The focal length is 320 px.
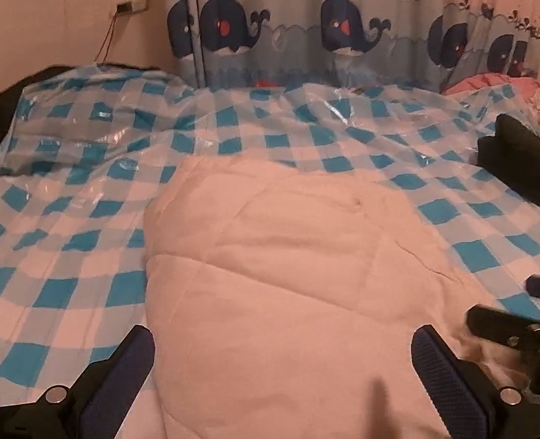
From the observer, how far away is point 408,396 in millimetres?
126

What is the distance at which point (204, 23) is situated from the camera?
92.1 cm

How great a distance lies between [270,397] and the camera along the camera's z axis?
0.419 ft

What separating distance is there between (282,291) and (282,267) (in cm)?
1.7

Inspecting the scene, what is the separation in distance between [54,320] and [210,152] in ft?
1.694

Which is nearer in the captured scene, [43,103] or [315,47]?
[43,103]

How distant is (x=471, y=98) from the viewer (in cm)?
97.4

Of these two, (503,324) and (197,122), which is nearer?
(503,324)

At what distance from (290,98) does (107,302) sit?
0.688 meters

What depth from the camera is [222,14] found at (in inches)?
36.73

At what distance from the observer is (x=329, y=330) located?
6.06 inches

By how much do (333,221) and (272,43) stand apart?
98.3cm

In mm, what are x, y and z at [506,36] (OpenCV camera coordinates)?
(1050, -858, 945)

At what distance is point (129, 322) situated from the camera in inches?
11.77

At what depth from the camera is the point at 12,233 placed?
418 mm

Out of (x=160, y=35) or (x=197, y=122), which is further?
(x=160, y=35)

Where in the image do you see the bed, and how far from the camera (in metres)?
(42,264), 0.372 metres

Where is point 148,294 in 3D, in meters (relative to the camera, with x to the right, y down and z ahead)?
(-0.089, 0.053, 0.213)
